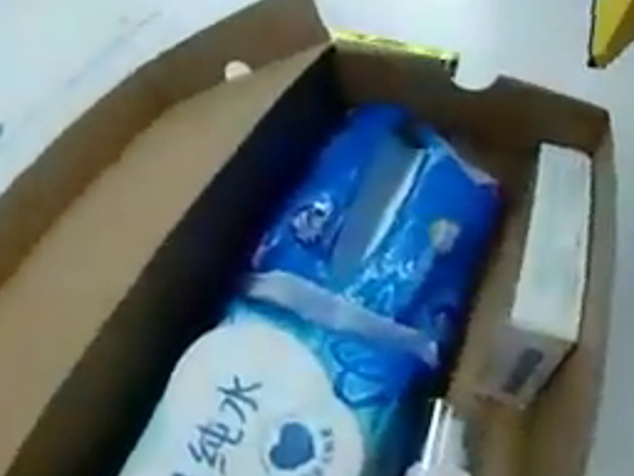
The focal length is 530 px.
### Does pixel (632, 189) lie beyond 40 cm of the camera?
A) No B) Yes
A)

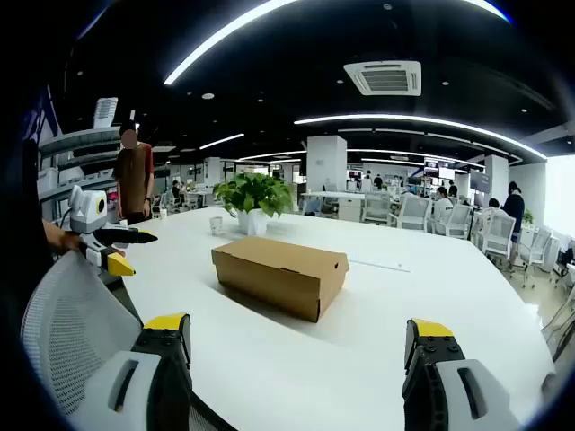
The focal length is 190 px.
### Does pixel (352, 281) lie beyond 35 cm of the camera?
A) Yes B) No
A)

